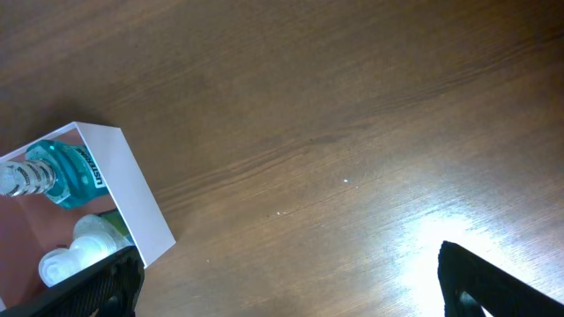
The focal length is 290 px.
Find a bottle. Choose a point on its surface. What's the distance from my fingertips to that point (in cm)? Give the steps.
Where the fingertips would meet: at (278, 262), depth ≈ 9.5 cm
Bottle: at (57, 174), depth ≈ 28.6 cm
Ahead = object depth − fingertip depth = 28.6 − 9.5 = 19.1 cm
Right of the fingertips ≈ -22.3 cm
Down from the fingertips ≈ -1.8 cm
Straight-line distance = √(ahead² + right² + down²) = √(19.1² + (-22.3)² + (-1.8)²) = 29.4 cm
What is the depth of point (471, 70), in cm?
40.9
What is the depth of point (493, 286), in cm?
6.9
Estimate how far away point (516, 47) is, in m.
0.407
